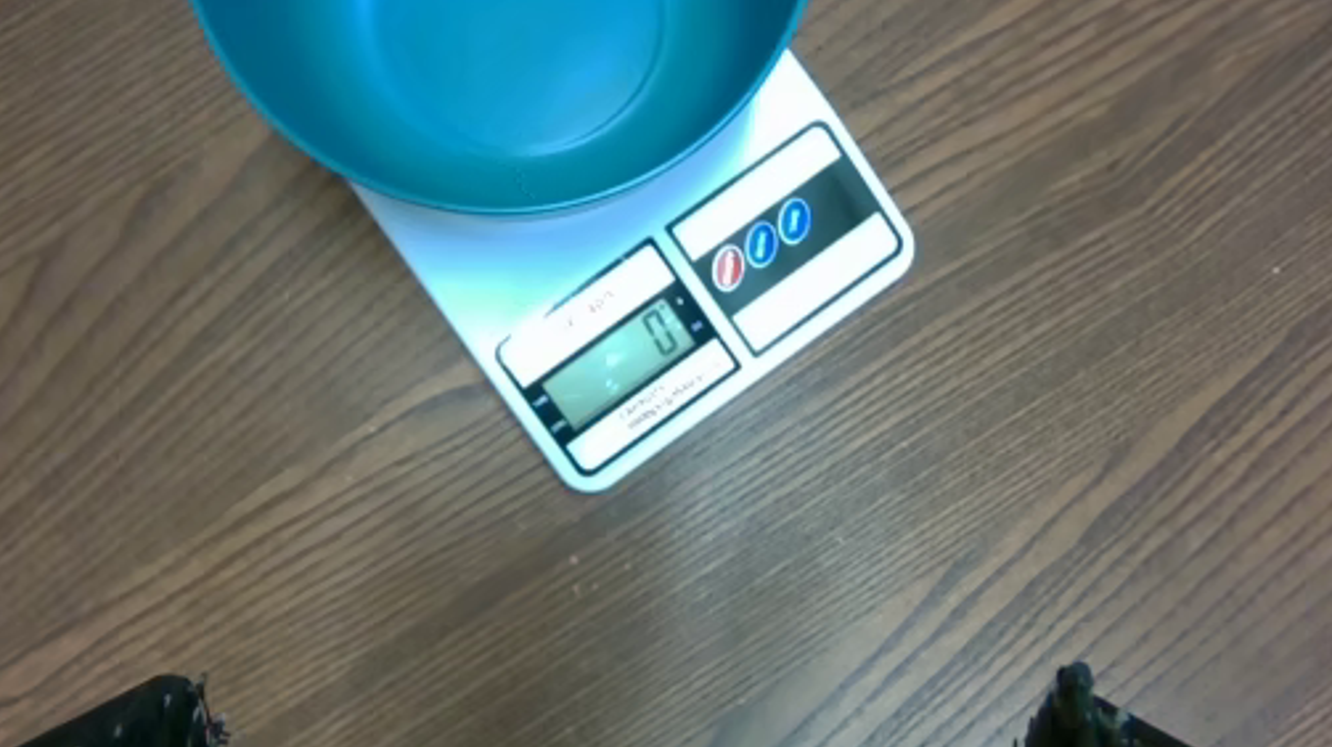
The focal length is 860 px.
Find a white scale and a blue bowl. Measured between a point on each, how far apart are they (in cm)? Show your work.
White scale: at (631, 303), depth ≈ 29.9 cm
Blue bowl: at (496, 78), depth ≈ 29.1 cm
Gap in the image plane ≈ 8.8 cm
Depth gap = 29.9 − 29.1 = 0.8 cm
Distance = √(gap in the image plane² + depth gap²) = √(8.8² + 0.8²) = 8.8 cm
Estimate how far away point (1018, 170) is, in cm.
32.4
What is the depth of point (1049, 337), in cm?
32.2
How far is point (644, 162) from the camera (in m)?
0.265
